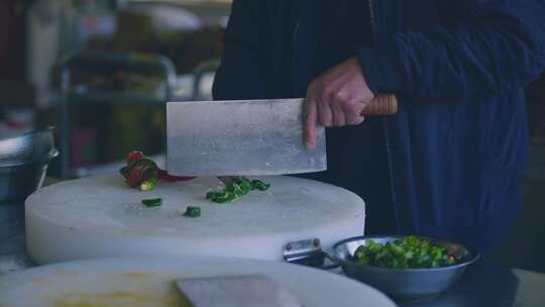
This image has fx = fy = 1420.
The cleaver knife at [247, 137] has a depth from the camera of 1.99 meters.
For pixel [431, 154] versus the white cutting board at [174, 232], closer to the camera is the white cutting board at [174, 232].
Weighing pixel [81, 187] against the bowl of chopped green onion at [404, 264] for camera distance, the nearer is the bowl of chopped green onion at [404, 264].
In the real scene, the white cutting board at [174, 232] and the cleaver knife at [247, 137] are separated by 0.25 meters, point to point.
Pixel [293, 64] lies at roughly 2.27 meters from the camera.
